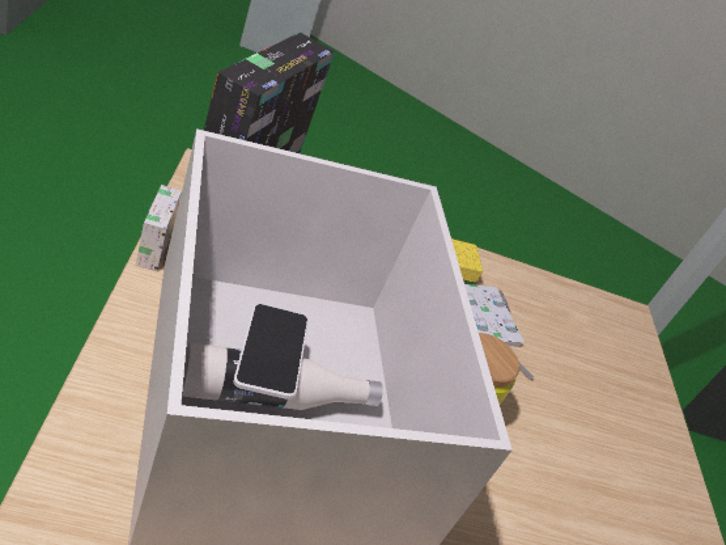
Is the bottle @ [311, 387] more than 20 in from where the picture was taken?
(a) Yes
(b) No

(a) Yes

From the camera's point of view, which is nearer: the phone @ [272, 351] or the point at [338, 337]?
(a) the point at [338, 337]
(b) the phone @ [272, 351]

(b) the phone @ [272, 351]

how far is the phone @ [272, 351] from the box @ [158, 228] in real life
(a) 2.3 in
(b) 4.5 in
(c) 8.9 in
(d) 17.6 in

(c) 8.9 in

